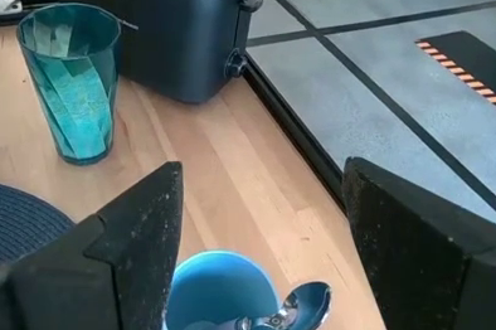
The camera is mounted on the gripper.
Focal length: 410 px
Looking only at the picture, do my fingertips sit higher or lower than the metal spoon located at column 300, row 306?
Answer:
higher
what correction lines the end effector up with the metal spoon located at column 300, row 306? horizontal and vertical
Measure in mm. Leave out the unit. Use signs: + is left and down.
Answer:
(-38, +134)
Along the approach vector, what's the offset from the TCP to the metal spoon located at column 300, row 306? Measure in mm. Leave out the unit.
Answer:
88
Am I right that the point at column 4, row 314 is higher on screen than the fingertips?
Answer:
no
